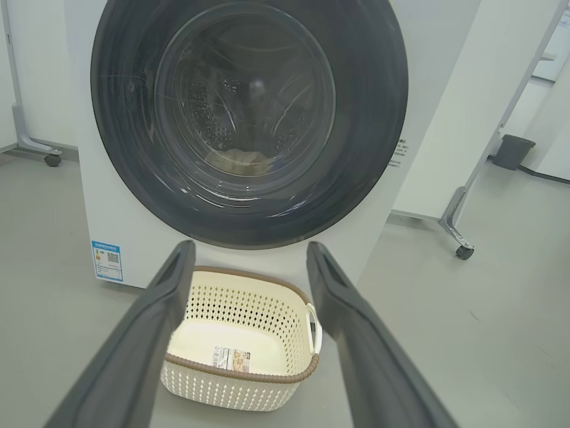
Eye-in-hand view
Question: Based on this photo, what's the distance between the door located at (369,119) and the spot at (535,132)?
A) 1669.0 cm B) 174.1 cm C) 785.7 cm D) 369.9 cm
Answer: D

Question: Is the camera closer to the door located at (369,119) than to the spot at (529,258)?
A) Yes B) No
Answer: A

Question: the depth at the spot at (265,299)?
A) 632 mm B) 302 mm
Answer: A

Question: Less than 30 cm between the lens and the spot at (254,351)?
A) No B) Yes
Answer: A

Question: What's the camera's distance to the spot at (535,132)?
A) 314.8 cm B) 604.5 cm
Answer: A

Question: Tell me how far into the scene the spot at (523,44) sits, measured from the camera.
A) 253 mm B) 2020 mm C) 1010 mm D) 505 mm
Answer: C

